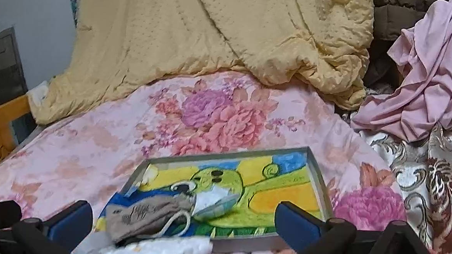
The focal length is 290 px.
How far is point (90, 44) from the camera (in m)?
1.106
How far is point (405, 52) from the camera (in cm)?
48.5
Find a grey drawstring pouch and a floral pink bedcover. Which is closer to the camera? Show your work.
Grey drawstring pouch: at (144, 217), depth ≈ 40.5 cm
Floral pink bedcover: at (84, 156), depth ≈ 62.3 cm
Depths: 40.5 < 62.3
Closer to the camera: grey drawstring pouch
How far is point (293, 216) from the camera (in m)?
0.107
